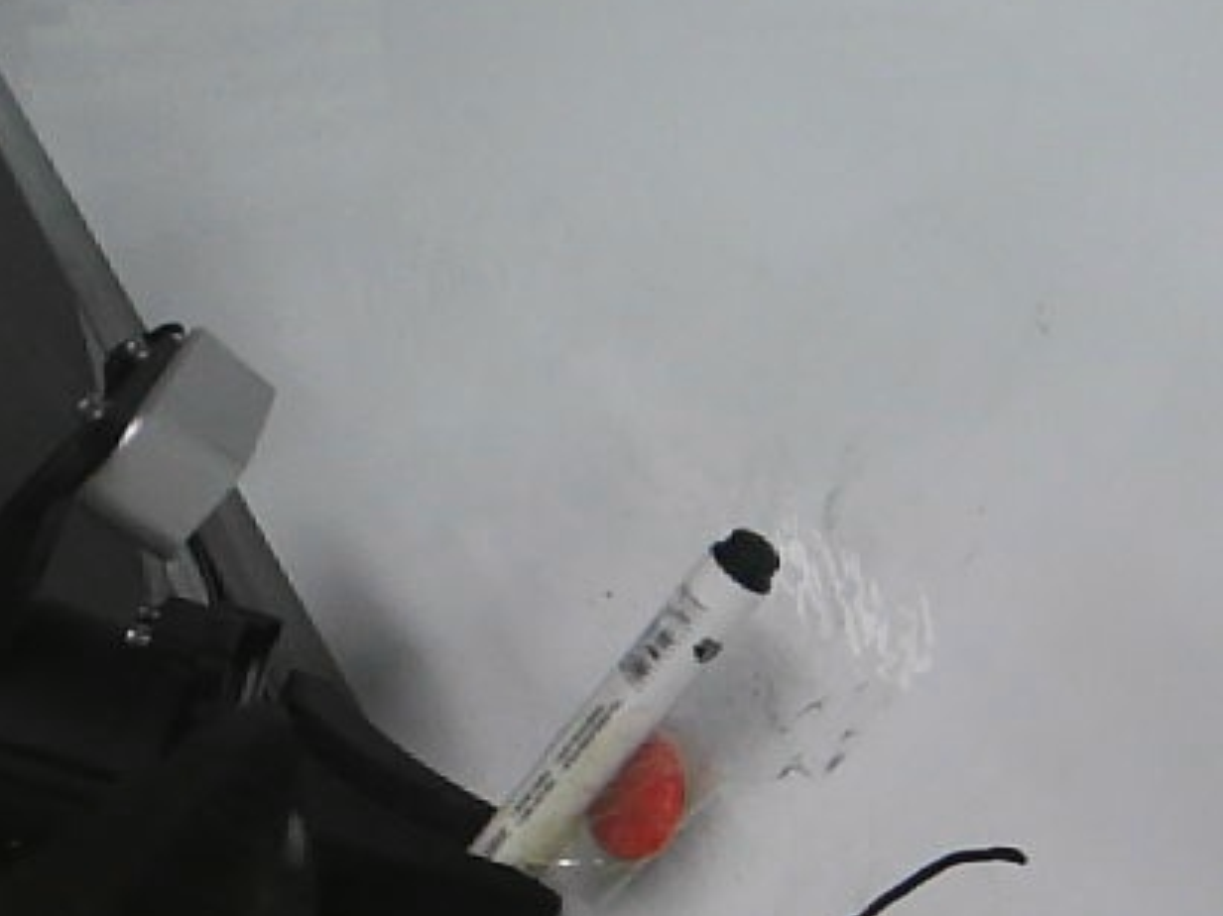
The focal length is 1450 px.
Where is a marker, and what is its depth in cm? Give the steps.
Location: (727, 581)
Endpoints: (503, 862), (763, 540)
Span in the image = √((763 − 503)² + (862 − 540)²) = 414 px
True span ≈ 9.4 cm
Distance from the camera = focal length × true span / span in the image = 1450 × 9.4 / 414 = 32.9 cm
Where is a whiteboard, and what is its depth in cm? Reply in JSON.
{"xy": [1126, 182], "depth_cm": 36.3}
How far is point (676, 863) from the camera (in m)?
0.36
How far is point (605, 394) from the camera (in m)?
0.43
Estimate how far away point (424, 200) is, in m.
0.52
